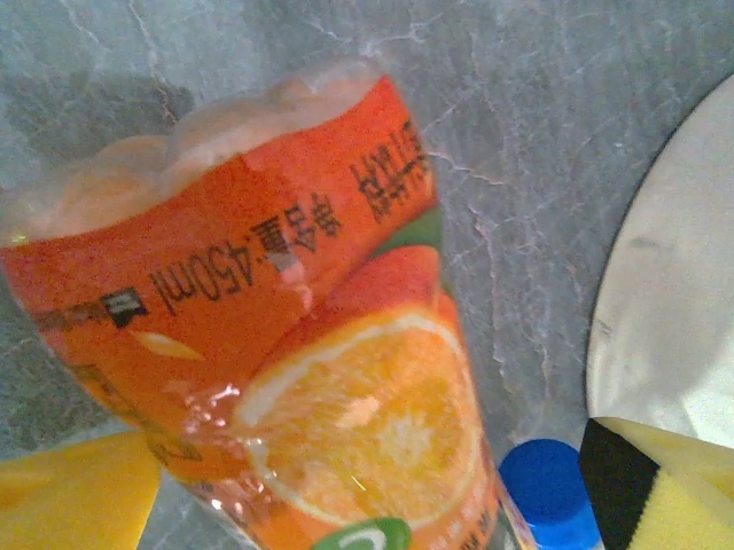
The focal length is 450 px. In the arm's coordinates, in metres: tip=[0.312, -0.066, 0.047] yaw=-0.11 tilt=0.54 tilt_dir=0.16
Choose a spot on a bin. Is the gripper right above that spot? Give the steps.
Bin: at (671, 298)
Where the gripper would land: (367, 442)
Gap right in the picture ≈ 0.124 m
Gap up in the picture ≈ 0.005 m
Picture right, in the arm's axes = (cos(yaw), sin(yaw)) = (cos(-0.11), sin(-0.11)) = (0.994, -0.110)
Picture up, in the arm's axes = (-sin(yaw), cos(yaw)) = (0.110, 0.994)
Move = gap right × picture right + gap up × picture up = 0.124 × (0.994, -0.110) + 0.005 × (0.110, 0.994) = (0.124, -0.009) m
New position = tip + move = (0.312, -0.066) + (0.124, -0.009) = (0.436, -0.075) m
Length of the move = √(0.124² + (-0.009)²) = 0.124 m
Lined up (within 0.02 m)? 0.124 ≥ 0.02, so no
